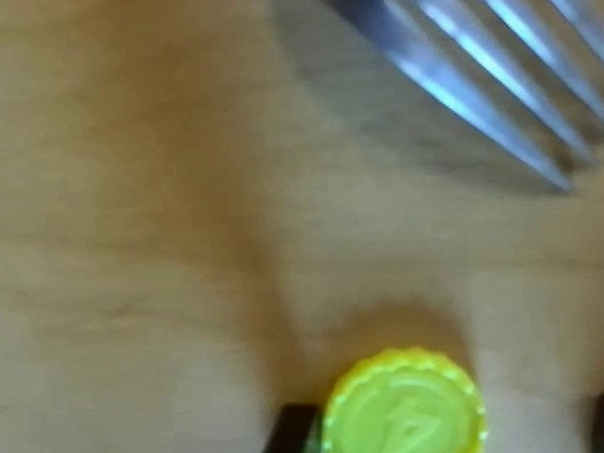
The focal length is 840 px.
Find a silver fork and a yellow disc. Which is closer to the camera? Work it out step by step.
Silver fork: pixel (473, 26), depth ~ 12.4 cm
Yellow disc: pixel (404, 424), depth ~ 15.8 cm
Compare the depths: 12.4 < 15.8
Closer to the camera: silver fork
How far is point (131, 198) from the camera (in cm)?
14.3
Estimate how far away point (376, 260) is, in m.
0.15
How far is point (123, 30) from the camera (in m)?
0.13
